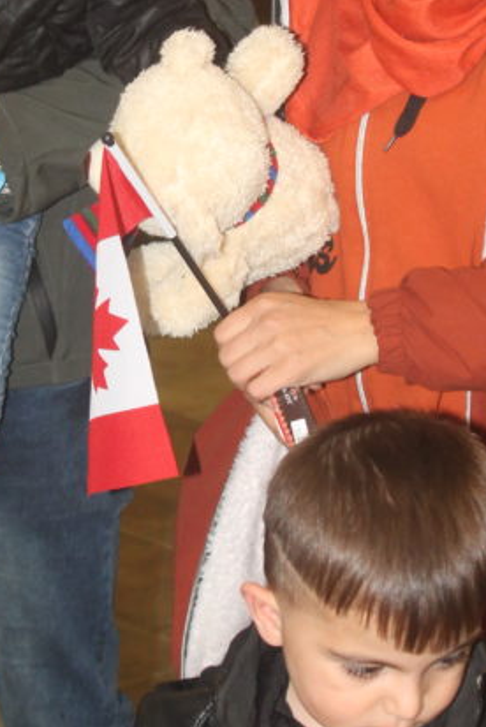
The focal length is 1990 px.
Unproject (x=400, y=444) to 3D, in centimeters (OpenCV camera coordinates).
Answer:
(13, 7, 171)

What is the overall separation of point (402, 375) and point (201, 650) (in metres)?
0.40

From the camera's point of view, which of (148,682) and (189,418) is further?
(189,418)

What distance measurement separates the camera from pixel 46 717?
7.39 ft

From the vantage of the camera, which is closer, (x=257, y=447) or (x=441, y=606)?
(x=441, y=606)

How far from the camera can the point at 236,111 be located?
1850 millimetres

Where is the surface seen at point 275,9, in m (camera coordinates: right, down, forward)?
(0.04, -0.39, 2.14)

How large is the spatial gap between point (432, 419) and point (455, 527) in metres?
0.11

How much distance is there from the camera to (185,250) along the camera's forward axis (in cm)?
187

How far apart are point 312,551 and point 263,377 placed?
0.19 m

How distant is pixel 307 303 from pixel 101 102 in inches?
15.7

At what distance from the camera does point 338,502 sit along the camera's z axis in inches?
66.3

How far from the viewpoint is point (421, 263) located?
1895 millimetres

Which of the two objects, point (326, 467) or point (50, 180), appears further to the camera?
point (50, 180)

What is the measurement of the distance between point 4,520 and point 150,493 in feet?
8.72

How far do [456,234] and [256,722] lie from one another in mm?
488

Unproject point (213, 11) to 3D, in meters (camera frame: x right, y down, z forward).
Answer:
(-0.03, -0.37, 2.09)

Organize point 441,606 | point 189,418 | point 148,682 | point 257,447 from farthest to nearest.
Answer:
1. point 189,418
2. point 148,682
3. point 257,447
4. point 441,606

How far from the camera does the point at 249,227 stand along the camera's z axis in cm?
189

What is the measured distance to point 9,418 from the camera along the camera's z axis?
218cm

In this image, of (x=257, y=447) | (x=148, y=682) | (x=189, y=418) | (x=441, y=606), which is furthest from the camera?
(x=189, y=418)

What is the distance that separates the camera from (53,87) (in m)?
2.07

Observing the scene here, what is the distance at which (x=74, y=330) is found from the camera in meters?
2.19
